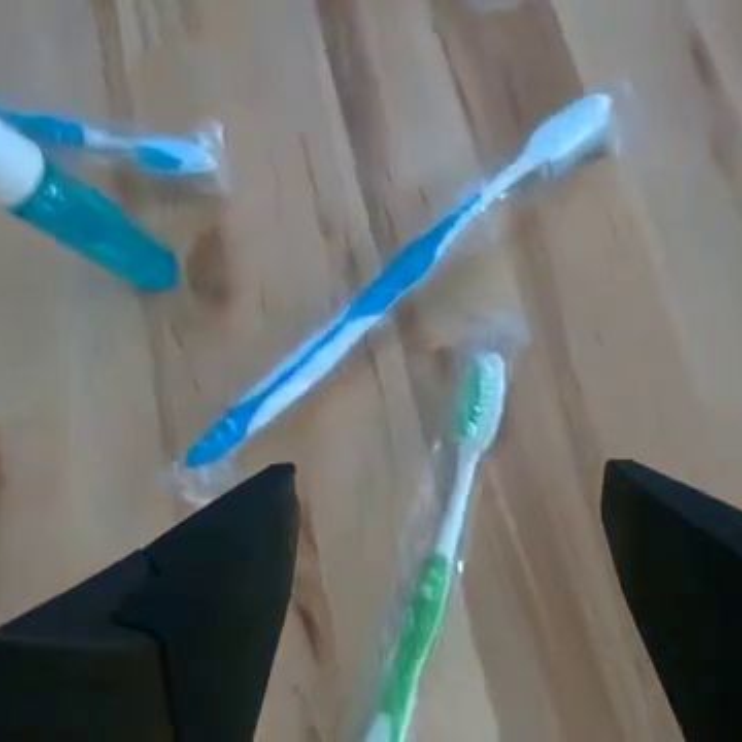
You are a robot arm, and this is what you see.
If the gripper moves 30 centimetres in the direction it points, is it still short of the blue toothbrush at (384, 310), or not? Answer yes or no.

no

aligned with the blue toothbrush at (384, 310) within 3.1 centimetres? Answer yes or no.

yes

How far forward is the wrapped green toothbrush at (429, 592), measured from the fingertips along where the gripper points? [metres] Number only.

0.072

